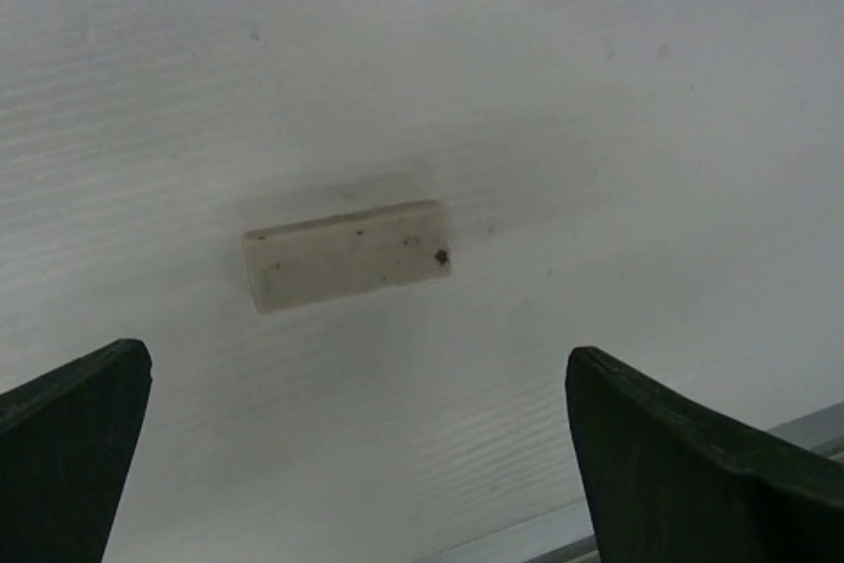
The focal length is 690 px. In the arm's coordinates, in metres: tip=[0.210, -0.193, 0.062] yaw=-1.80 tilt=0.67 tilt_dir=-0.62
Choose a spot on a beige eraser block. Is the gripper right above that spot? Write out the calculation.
Beige eraser block: pixel (308, 262)
Where the gripper would land: (316, 305)
Gap right in the image ≈ -0.002 m
Gap up in the image ≈ 0.013 m
Image right, in the arm's axes = (cos(yaw), sin(yaw)) = (cos(-1.80), sin(-1.80)) = (-0.227, -0.974)
Image up, in the arm's axes = (-sin(yaw), cos(yaw)) = (0.974, -0.227)
Move = gap right * image right + gap up * image up = -0.002 * (-0.227, -0.974) + 0.013 * (0.974, -0.227) = (0.013, -0.001) m
Goal = tip + move = (0.210, -0.193) + (0.013, -0.001) = (0.223, -0.194) m
Distance to move = sqrt(0.013^2 + (-0.001)^2) = 0.013 m
Lined up (within 0.02 m)? 0.013 < 0.02, so yes
